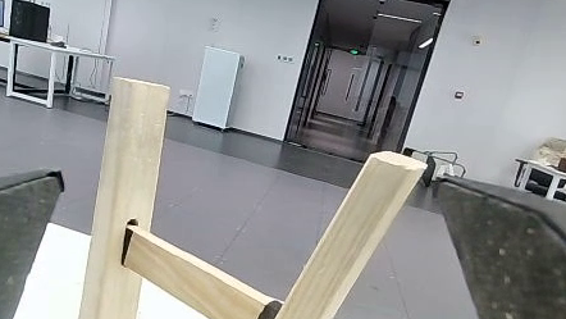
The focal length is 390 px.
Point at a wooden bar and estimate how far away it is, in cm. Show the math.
Location: (220, 296)
Endpoints: (185, 303), (207, 263)
Apparent size = sqrt((207 - 185)^2 + (303 - 263)^2) = 46 px
Real size: about 2.7 cm
Distance = focal length * real size / apparent size = 390 * 2.7 / 46 = 22.9 cm
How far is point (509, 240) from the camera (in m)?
0.07
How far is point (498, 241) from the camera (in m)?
0.07
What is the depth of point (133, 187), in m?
0.26
